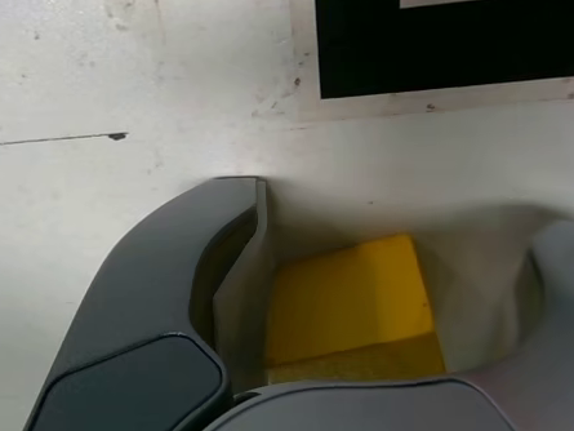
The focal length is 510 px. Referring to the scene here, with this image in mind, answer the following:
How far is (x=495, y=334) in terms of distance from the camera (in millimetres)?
159

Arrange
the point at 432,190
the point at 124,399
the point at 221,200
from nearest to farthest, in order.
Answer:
the point at 124,399
the point at 221,200
the point at 432,190

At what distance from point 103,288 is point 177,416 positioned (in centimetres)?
3.2

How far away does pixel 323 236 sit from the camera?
0.143 metres

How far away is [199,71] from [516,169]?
0.271ft

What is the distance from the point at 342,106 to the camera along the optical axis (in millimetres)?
125

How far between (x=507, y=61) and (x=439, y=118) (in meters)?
0.018

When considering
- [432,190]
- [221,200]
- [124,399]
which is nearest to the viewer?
[124,399]

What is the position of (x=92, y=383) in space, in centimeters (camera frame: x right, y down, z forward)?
(-2.8, 2.4, 6.8)

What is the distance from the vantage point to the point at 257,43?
0.118 m

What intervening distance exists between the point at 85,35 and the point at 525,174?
0.371ft

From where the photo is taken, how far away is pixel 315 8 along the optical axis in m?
0.114

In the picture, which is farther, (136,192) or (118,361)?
(136,192)

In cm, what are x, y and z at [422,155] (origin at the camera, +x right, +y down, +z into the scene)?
(3.4, -1.5, 13.1)

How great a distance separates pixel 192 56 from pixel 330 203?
0.052 meters

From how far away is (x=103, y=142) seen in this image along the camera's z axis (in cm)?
13.1

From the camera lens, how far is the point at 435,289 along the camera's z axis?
0.496 ft

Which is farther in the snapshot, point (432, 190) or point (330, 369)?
point (432, 190)

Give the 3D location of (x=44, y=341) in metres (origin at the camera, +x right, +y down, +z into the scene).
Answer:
(-0.086, 0.044, 0.169)

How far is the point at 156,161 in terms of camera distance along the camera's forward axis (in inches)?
5.25

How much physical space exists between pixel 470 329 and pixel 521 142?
0.200ft

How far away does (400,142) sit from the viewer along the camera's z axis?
0.423 feet
